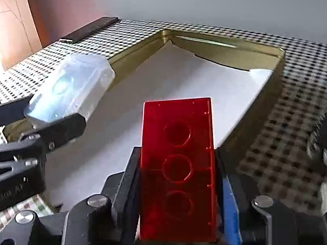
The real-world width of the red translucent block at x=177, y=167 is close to 3 cm.
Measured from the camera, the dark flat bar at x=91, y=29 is 57 cm away.
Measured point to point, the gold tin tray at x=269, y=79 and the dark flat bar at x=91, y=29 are 48 cm apart.
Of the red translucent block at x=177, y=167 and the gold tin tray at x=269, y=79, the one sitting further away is the gold tin tray.
